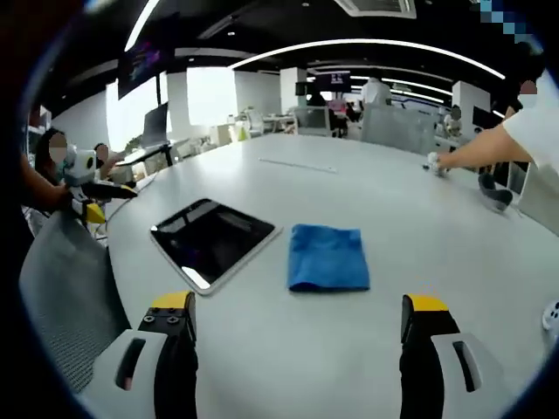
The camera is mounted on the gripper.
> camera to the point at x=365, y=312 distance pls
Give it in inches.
6.6 inches
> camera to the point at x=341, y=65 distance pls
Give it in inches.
174.6 inches
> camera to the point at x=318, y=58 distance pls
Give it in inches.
162.9 inches
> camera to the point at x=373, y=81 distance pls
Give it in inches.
69.2 inches
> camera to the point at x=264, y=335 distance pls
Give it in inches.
6.0 inches
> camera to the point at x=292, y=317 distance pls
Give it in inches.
6.8 inches
